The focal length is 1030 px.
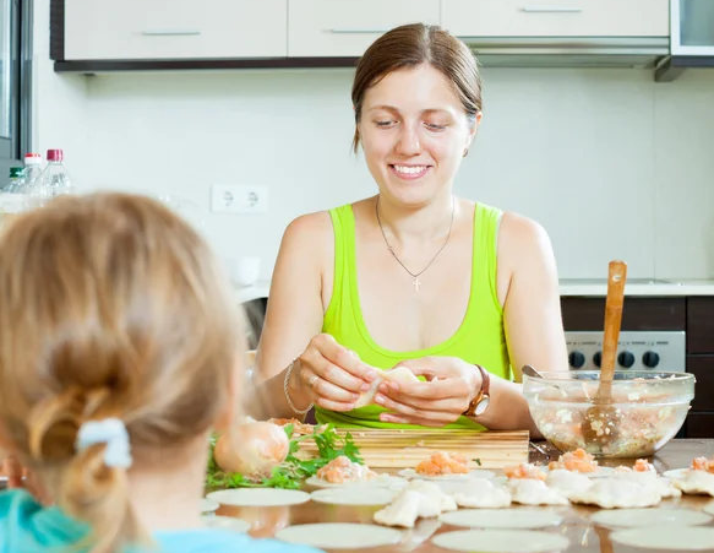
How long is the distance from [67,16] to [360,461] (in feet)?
8.35

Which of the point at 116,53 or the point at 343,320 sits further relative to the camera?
the point at 116,53

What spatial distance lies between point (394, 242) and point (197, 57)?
1.53 m

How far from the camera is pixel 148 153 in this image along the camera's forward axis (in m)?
3.63

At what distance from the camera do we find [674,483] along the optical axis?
1140 mm

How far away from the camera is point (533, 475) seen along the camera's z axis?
3.82ft

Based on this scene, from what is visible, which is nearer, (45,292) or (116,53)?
(45,292)

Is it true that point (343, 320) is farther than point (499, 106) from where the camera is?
No

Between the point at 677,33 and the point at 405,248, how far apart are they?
1.59 m

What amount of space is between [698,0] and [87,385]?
9.85 feet

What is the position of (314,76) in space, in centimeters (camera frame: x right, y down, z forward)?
(-15, -69, 356)

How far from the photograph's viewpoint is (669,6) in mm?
3169

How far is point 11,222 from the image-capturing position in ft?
2.21

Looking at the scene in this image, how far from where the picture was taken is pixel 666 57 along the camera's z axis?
3.22 metres

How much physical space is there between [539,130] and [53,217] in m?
3.03

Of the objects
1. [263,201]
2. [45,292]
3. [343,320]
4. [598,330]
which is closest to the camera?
[45,292]

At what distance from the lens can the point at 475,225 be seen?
2.00 m

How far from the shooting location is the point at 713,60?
10.4ft

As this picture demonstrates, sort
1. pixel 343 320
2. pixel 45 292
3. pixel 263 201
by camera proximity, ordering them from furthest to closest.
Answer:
1. pixel 263 201
2. pixel 343 320
3. pixel 45 292

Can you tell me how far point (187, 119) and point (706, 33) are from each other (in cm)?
174

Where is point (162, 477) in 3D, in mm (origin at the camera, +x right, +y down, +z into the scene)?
(-126, 130, 664)

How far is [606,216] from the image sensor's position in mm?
3515

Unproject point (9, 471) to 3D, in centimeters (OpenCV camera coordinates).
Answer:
(-29, 16, 85)
